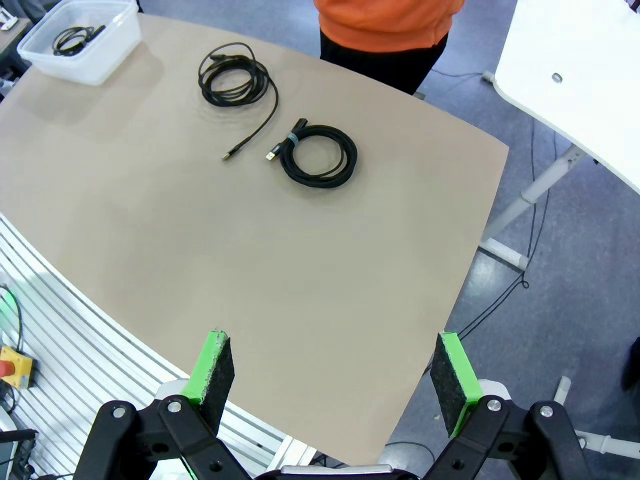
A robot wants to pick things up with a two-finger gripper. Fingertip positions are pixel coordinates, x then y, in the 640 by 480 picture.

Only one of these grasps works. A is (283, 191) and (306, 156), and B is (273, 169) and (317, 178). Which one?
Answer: A

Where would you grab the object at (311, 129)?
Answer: [[261, 160], [300, 158]]

